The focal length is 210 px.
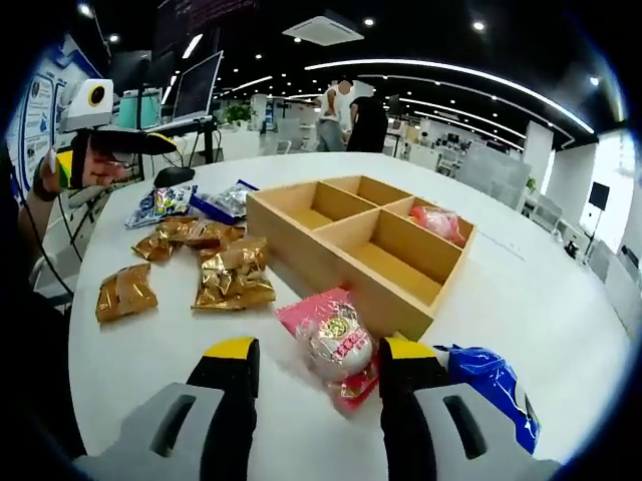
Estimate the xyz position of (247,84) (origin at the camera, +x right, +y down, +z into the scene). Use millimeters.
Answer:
(-1901, -4212, 4158)

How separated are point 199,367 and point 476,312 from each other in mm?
225

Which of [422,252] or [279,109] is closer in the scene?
[422,252]

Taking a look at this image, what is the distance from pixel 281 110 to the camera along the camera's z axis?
14.372ft

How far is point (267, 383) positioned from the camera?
100 millimetres

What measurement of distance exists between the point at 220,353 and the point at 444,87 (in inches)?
237.83

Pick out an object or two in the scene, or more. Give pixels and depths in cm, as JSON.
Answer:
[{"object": "wooden tray", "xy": [351, 236], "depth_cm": 20.1}, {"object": "pink candy packet", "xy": [333, 343], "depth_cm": 10.5}]

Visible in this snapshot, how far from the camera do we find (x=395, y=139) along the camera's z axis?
10.224ft

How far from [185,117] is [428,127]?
5557 mm

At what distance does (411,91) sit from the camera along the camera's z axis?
13.367 feet

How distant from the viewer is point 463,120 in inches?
159.23

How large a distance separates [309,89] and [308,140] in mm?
2459

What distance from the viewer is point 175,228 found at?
19.9cm

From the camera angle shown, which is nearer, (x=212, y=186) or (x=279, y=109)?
(x=212, y=186)

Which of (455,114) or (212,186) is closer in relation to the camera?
(212,186)

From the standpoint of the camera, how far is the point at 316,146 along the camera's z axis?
307.5 centimetres

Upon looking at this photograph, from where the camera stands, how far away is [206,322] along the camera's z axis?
12.8cm

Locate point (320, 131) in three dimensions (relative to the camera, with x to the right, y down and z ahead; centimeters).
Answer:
(1.5, -167.2, 282.7)
